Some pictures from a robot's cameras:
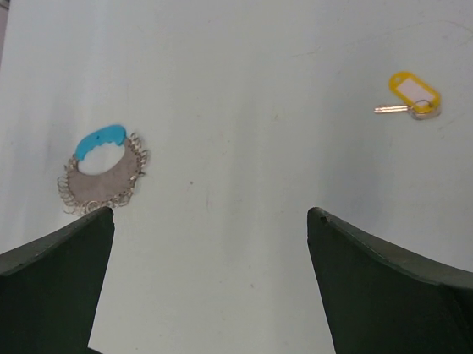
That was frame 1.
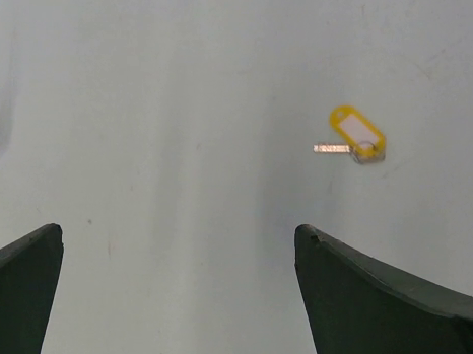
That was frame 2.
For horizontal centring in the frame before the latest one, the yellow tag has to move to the left.
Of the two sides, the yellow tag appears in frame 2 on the right.
